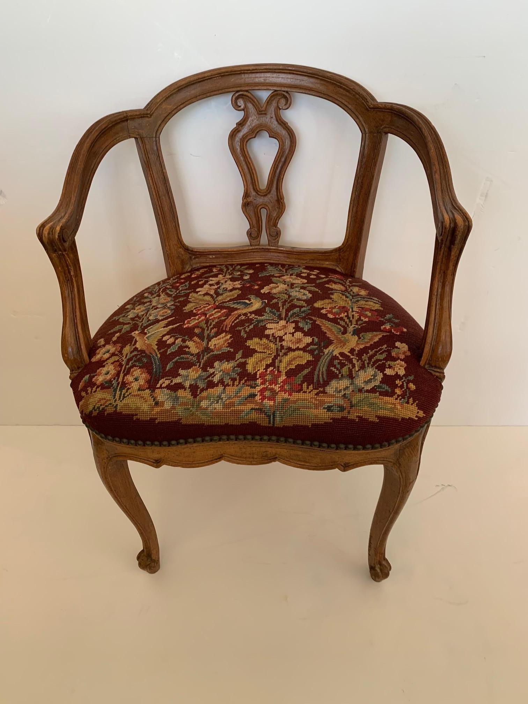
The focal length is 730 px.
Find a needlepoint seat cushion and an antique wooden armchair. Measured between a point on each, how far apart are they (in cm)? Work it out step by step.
Needlepoint seat cushion: at (257, 362), depth ≈ 99.3 cm
Antique wooden armchair: at (259, 314), depth ≈ 107.0 cm
Offset in the image plane ≈ 6.9 cm
Depth offset = 107.0 - 99.3 = 7.7 cm
Distance = √(offset in the image plane² + depth offset²) = √(6.9² + 7.7²) = 10.3 cm
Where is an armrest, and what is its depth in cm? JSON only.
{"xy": [443, 221], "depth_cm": 96.3}
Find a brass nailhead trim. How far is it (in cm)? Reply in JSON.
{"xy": [251, 438], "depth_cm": 100.0}
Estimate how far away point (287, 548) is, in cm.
132.0
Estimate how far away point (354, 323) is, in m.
1.057
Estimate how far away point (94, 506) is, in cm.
142.9
